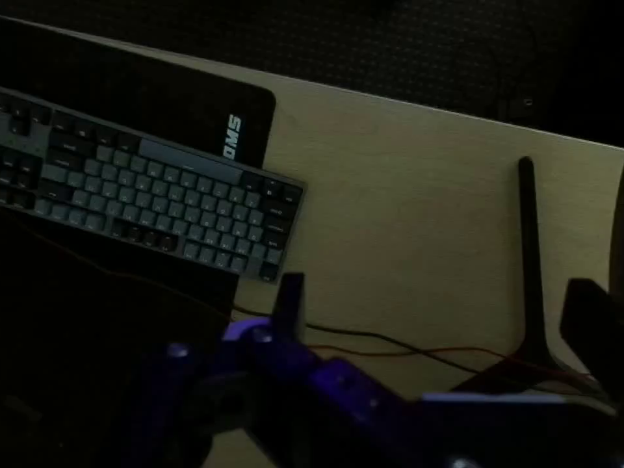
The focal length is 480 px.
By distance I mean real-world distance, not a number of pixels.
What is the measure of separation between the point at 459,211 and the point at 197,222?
0.315 metres

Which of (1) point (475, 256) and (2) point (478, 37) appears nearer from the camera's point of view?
(1) point (475, 256)

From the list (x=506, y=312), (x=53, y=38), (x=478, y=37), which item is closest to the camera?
(x=53, y=38)

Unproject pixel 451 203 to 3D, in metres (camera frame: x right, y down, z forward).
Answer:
(0.171, -0.038, 0.573)

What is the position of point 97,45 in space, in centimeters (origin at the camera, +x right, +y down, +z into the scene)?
(-23.2, -20.5, 54.3)

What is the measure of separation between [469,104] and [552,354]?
86.5 centimetres

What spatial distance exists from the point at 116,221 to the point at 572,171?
1.785ft

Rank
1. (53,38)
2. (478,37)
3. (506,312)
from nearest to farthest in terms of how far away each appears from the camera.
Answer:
(53,38) → (506,312) → (478,37)

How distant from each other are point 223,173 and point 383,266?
0.226 metres

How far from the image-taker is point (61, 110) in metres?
0.554

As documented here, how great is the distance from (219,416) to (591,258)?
606mm

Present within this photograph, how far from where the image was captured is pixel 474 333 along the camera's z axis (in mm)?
625

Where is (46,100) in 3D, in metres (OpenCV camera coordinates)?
(-0.296, -0.150, 0.563)

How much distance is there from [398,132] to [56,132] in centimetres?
38.3

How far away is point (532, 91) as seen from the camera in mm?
1281

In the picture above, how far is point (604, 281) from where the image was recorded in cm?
59.7

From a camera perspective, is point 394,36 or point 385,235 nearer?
point 385,235

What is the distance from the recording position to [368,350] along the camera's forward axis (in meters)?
0.639

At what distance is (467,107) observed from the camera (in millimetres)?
1305

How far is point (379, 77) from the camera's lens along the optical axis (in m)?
1.307

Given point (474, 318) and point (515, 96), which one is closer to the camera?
point (474, 318)

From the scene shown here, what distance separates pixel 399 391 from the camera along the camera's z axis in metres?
0.658

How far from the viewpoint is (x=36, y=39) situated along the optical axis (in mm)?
545
